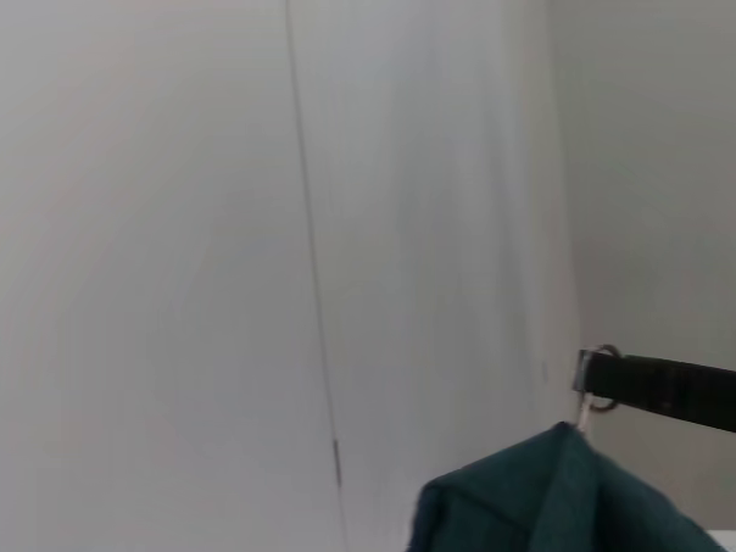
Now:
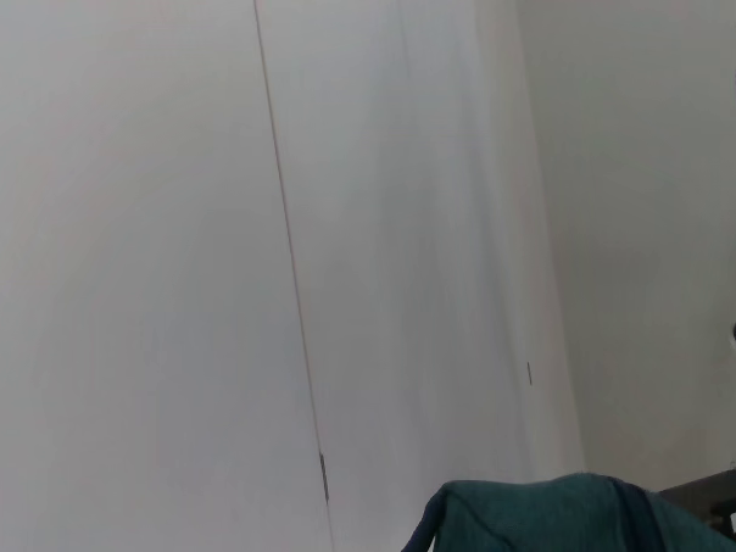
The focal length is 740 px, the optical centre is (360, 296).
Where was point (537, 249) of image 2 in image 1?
[556, 247]
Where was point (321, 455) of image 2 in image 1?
[334, 441]
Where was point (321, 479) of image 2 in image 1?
[333, 465]
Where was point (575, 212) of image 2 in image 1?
[595, 211]
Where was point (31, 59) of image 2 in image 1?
[61, 42]
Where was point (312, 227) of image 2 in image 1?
[331, 216]
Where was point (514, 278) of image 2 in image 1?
[531, 275]
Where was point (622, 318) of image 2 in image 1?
[639, 319]
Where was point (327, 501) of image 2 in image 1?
[339, 487]
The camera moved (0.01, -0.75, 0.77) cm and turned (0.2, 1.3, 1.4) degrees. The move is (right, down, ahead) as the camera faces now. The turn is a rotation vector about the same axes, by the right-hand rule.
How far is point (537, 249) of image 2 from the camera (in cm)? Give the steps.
Same point in image 1: (556, 247)
Lens distortion: small
Corrected for the turn = (556, 247) rotated by (-0.2, -1.3, -1.4) degrees = (537, 245)
Disparity in y = 245 - 249 = -4 px, too small to triangulate
Estimated depth ≈ 152.7 cm
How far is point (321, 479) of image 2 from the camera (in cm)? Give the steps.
Same point in image 1: (333, 465)
Lens distortion: small
Corrected for the turn = (333, 465) rotated by (-0.2, -1.3, -1.4) degrees = (320, 469)
Disparity in y = 469 - 479 = -10 px
Pixels from centre = 469 - 296 = 173 px
Depth = (focal length * move down - pixels from centre * move ahead) / disparity = (740 * (-0.75) - 173 * 0.77) / (-10) = (-555 - 133.21) / (-10) = -688.21 / (-10) = 68.8 cm
